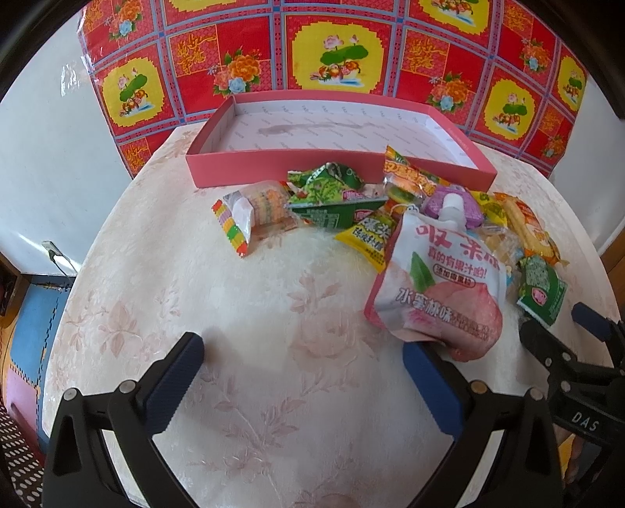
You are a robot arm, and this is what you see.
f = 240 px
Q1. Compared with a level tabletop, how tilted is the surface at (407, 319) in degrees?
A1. 57

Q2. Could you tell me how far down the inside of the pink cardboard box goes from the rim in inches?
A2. 1.1

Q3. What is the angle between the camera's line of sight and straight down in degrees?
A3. 36

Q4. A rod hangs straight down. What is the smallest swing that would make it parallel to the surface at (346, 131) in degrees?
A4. 90

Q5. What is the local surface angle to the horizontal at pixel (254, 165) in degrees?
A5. 87

